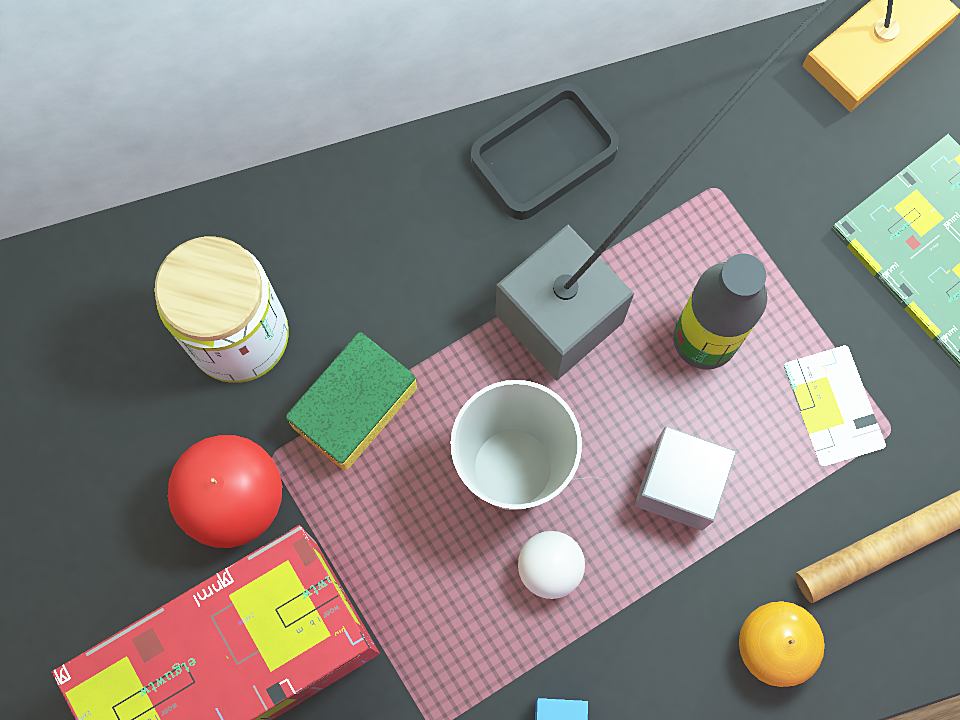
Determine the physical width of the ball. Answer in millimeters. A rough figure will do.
48

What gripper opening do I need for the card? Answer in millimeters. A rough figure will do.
53

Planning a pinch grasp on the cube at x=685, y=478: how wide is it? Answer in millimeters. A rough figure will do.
57

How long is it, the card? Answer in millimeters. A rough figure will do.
86

